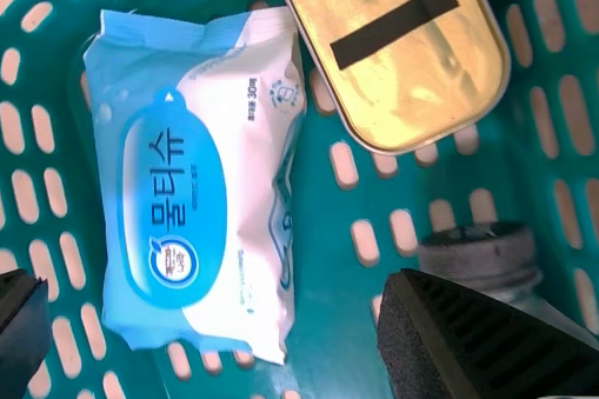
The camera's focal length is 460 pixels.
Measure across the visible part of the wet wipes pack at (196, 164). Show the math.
Real size ≈ 13.7 cm
Edge pixels: (194, 25), (199, 347)
Size in the image = √((199 - 194)² + (347 - 25)²) = 322 px
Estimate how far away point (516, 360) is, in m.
0.079
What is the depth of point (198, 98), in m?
0.165
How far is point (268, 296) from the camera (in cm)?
17.9
